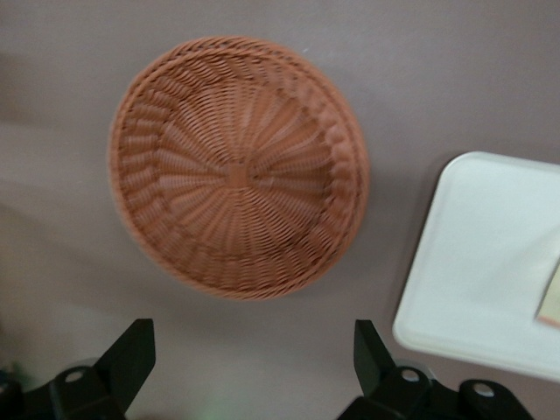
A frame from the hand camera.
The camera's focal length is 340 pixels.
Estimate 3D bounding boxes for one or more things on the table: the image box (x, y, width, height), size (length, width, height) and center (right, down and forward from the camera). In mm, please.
1. brown wicker basket: [109, 37, 259, 262], [279, 279, 60], [-48, -38, 396] mm

